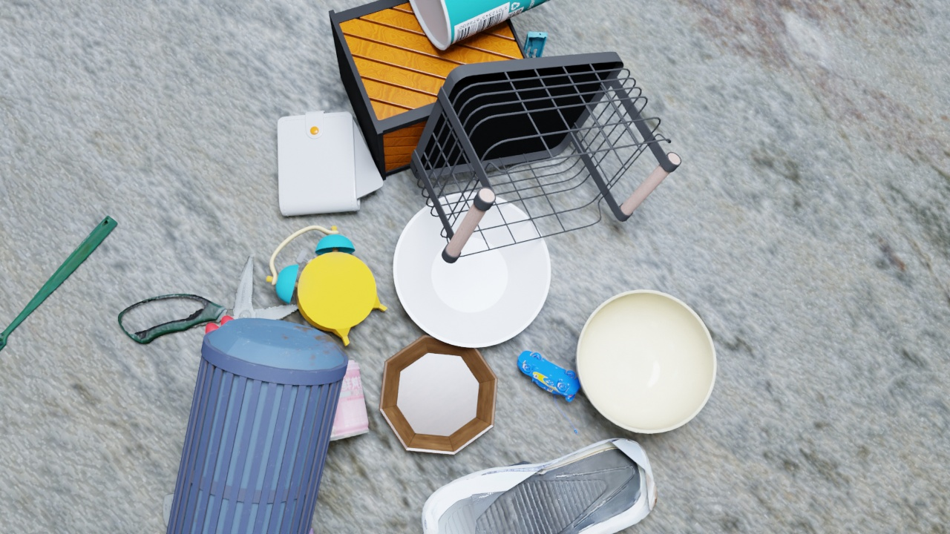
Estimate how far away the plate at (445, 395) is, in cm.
74.2
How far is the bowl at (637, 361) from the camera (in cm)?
74.6
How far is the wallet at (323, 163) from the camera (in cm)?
77.3
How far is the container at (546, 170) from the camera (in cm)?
69.7
